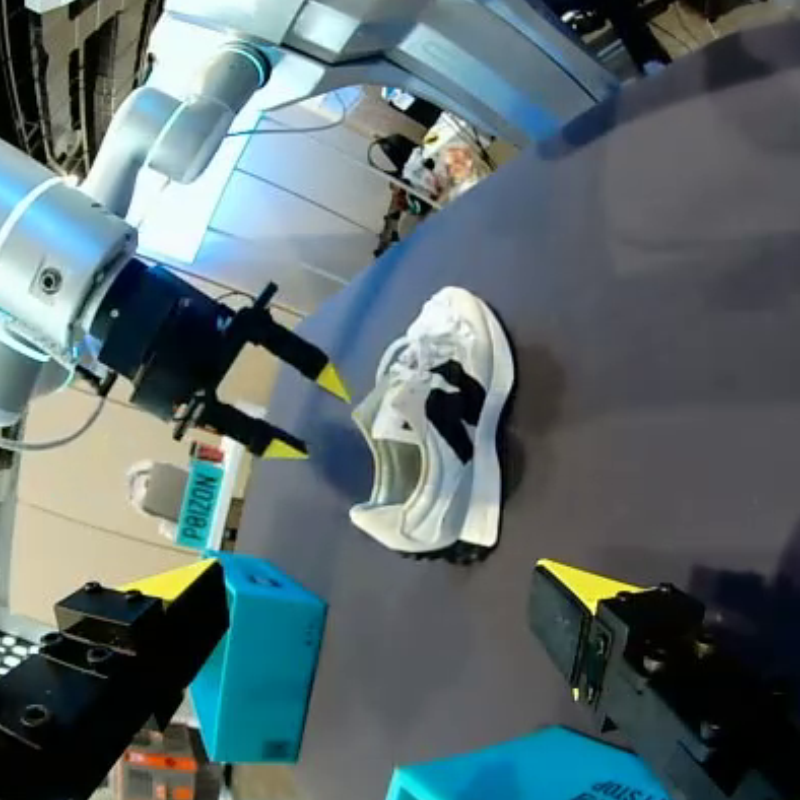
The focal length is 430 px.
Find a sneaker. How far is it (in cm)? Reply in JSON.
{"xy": [435, 429], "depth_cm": 36.1}
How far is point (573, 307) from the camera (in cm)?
36.3
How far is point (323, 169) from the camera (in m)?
2.623
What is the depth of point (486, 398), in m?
0.392
